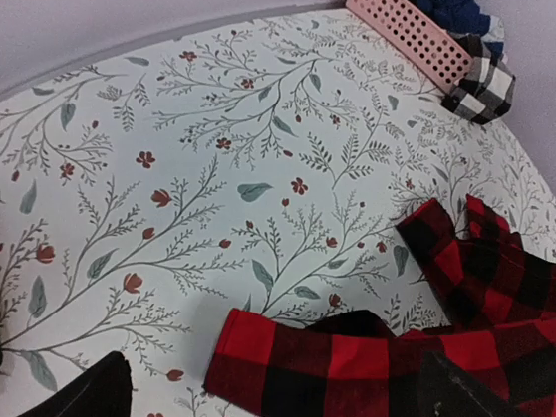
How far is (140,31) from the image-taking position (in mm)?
337

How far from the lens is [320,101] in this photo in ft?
1.249

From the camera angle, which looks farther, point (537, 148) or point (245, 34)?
point (537, 148)

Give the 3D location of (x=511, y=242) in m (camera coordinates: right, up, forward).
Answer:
(0.301, -0.045, 0.366)

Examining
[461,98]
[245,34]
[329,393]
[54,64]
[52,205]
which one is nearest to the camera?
[329,393]

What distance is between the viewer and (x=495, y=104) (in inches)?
17.63

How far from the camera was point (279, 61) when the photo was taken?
38.9cm

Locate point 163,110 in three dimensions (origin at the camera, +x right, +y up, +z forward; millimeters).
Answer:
(-110, 94, 305)

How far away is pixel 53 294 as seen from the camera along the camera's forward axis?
0.207 metres

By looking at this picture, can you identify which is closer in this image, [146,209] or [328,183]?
[146,209]

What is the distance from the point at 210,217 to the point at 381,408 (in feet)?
0.641

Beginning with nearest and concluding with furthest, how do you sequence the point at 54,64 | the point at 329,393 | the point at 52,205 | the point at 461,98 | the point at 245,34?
1. the point at 329,393
2. the point at 52,205
3. the point at 54,64
4. the point at 245,34
5. the point at 461,98

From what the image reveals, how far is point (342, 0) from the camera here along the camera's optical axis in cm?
52.5

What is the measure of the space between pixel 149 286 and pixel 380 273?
20.5 centimetres

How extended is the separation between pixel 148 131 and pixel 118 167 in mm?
47

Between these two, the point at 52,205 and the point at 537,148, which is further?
the point at 537,148

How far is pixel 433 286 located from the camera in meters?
0.324

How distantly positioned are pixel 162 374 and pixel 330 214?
7.95 inches

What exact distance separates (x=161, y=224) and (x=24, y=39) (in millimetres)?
235

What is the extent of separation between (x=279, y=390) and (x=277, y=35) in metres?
0.408

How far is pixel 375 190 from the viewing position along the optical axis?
35.0cm

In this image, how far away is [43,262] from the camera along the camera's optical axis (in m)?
0.213

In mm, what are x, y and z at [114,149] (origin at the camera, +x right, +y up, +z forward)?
(-143, 51, 271)
